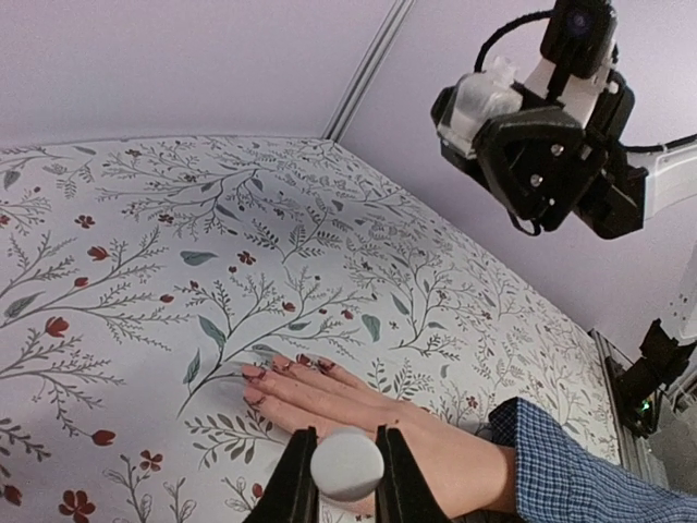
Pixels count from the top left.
Can you tell me whether the spot at pixel (278, 170) or the spot at pixel (321, 268) is closer to the camera?
Answer:
spot at pixel (321, 268)
What's the depth to the spot at pixel (576, 309) in cm?
Answer:
68.2
In terms of distance to the camera, which is greater: the spot at pixel (282, 27) or the spot at pixel (524, 403)?
Answer:
spot at pixel (282, 27)
Estimate the camera's range to the spot at pixel (588, 487). Report lengths in cm.
Answer:
18.9
Say the depth of the spot at pixel (400, 196). Report lengths in cm.
Answer:
68.5
Give an estimate of the distance between the spot at pixel (282, 27) and the spot at pixel (588, 487). Report lengths in cm.
Answer:
66.5
